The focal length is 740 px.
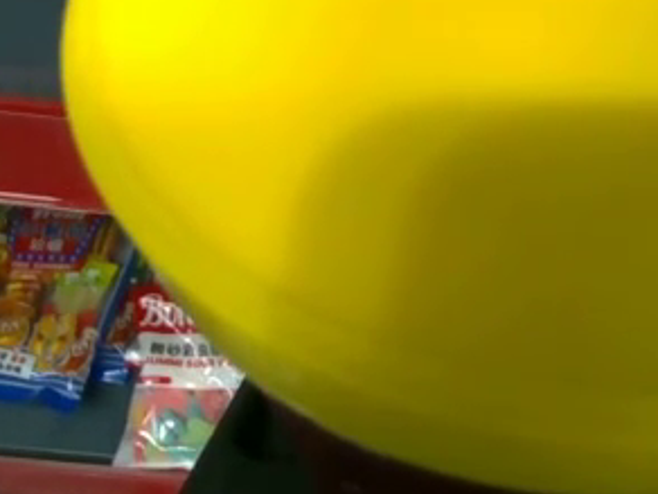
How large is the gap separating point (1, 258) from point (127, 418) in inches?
7.53

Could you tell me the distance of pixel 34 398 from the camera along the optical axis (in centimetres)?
65.1

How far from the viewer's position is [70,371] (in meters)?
0.652

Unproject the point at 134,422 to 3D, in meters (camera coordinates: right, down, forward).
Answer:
(-0.156, 0.146, 0.638)

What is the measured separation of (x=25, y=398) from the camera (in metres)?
0.653

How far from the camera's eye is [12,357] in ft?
2.161

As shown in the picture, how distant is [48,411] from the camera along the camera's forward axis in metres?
0.653

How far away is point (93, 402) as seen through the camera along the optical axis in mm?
654

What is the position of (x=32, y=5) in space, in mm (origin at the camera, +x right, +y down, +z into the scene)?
(-113, -93, 312)

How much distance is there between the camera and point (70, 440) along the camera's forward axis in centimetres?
64.0

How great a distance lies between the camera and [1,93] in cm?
28.1

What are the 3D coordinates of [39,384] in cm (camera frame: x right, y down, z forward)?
(-23.2, 11.4, 64.8)

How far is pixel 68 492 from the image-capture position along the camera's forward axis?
65.1 centimetres
